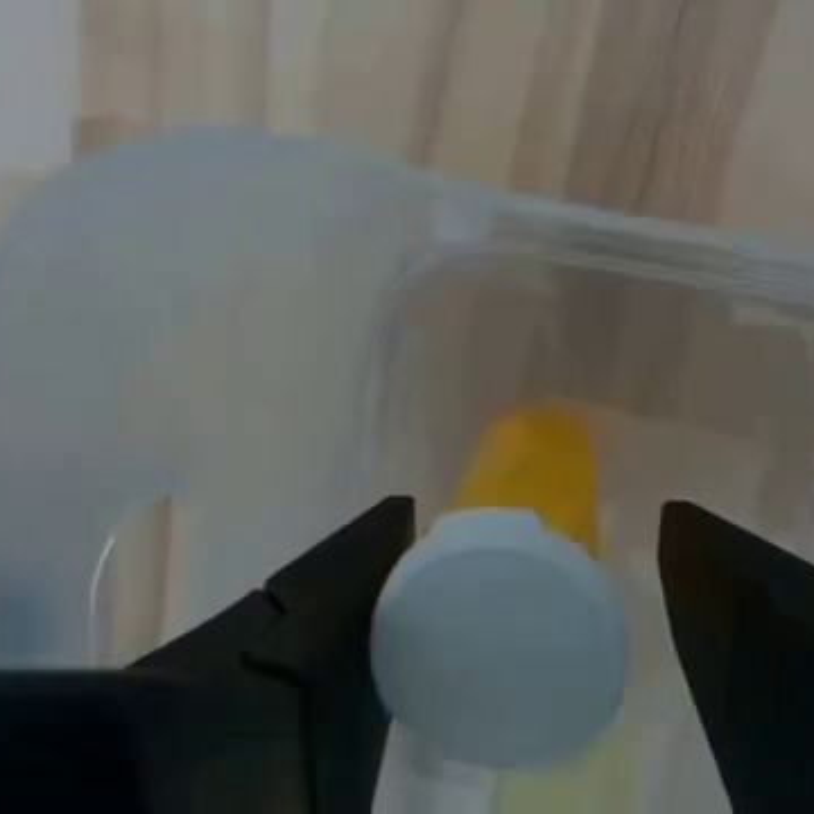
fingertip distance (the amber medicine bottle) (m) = 0.042
